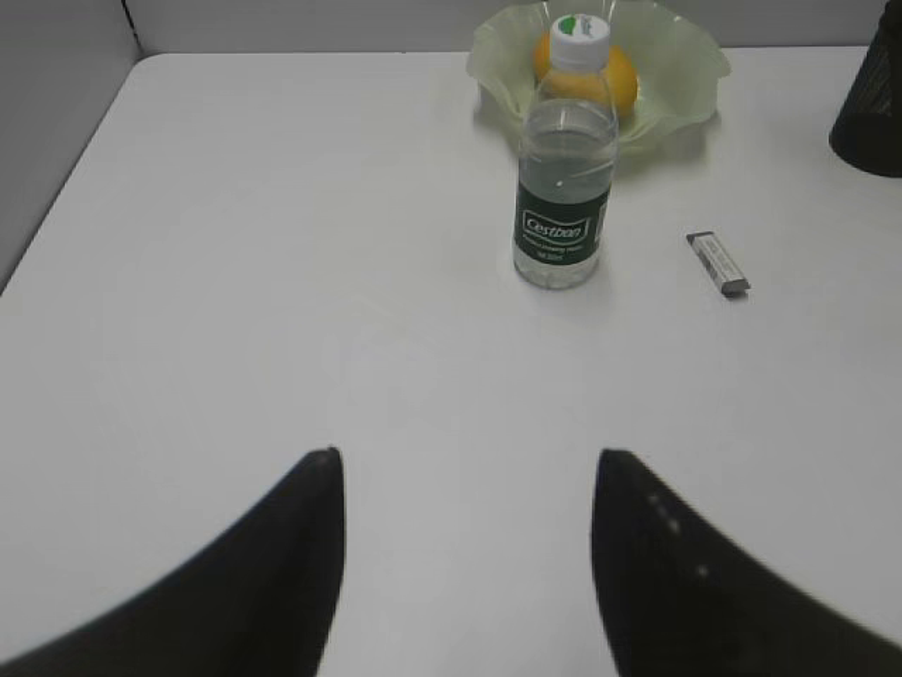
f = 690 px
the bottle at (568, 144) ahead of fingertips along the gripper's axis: 302mm
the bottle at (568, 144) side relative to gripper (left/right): right
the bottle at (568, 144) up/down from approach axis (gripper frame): up by 25mm
